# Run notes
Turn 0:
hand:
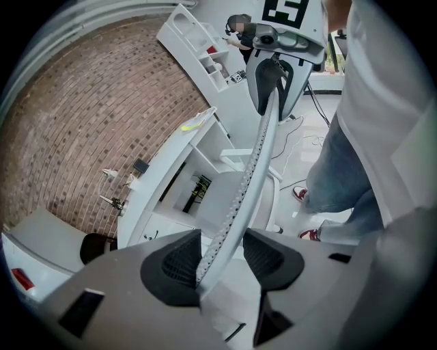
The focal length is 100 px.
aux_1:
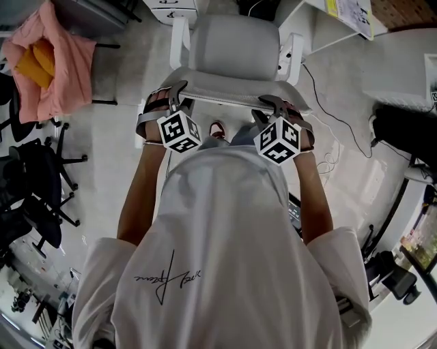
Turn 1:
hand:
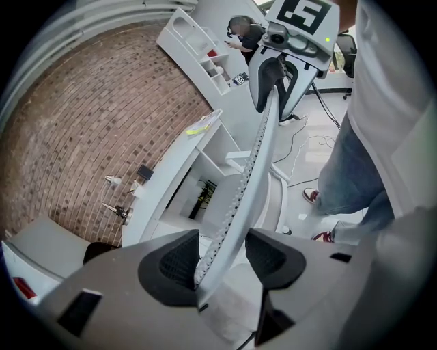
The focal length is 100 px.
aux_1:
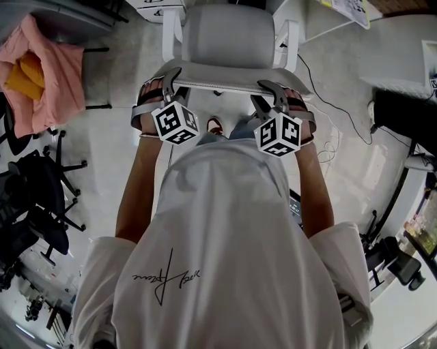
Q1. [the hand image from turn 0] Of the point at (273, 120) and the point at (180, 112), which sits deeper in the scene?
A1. The point at (180, 112) is further away.

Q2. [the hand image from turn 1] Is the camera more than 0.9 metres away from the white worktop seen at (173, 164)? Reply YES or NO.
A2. NO

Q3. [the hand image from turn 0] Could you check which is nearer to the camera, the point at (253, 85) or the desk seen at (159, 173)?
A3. The point at (253, 85), by the look of it.

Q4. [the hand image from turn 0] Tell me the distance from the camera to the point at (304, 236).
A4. Looks like 0.535 metres.

